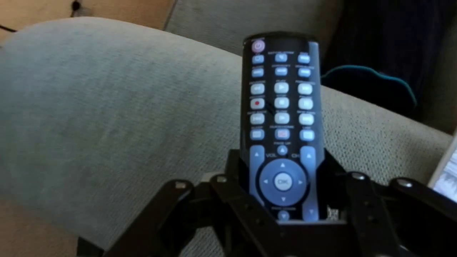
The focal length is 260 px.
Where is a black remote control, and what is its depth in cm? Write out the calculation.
Pixel: (281, 136)
Edges: (240, 126), (322, 126)
Span in the image = 322 - 240 = 82 px
Real span ≈ 4.6 cm
Depth = focal length × real span / span in the image = 260 × 4.6 / 82 = 14.6 cm
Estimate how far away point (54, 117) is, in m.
0.249
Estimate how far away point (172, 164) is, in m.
0.229
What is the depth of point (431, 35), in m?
0.366
